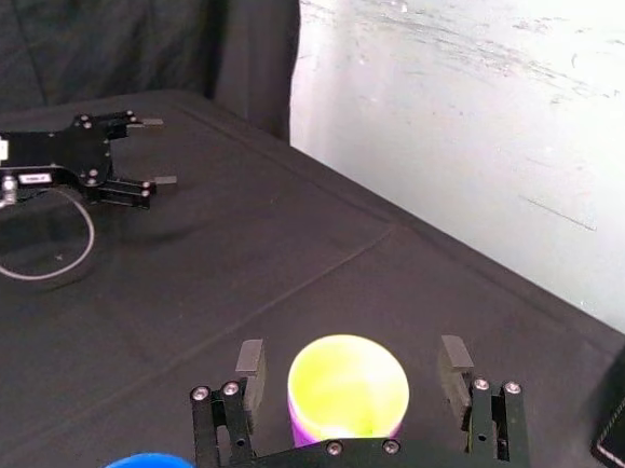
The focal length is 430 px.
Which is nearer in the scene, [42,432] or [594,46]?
[42,432]

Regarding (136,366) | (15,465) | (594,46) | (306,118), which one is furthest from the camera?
(306,118)

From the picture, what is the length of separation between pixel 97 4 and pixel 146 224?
47.2cm

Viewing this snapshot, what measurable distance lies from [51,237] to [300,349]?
11.56 inches

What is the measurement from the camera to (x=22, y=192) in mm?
380

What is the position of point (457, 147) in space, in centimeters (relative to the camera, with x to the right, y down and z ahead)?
(25.9, -15.6, 75.5)

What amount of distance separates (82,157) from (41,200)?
0.595 feet

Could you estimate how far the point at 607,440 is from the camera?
281 millimetres

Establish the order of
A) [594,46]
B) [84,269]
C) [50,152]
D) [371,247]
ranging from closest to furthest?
[50,152], [84,269], [371,247], [594,46]

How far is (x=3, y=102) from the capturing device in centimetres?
69.7

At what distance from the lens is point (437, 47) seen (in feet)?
2.365

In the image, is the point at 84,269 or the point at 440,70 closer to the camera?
the point at 84,269

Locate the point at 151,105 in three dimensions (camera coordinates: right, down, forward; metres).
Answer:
(-0.288, -0.232, 0.772)

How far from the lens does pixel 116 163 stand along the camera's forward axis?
59.1cm

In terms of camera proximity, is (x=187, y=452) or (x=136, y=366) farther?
(x=136, y=366)

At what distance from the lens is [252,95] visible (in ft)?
3.147

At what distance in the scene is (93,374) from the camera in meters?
0.322

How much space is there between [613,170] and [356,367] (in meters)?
0.535

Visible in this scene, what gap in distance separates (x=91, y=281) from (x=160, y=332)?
98 millimetres

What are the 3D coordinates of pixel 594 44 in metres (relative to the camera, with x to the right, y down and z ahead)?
(0.370, -0.249, 0.545)

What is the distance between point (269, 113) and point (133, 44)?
32.2 centimetres

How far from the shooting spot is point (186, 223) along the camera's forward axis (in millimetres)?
487

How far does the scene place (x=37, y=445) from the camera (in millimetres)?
277
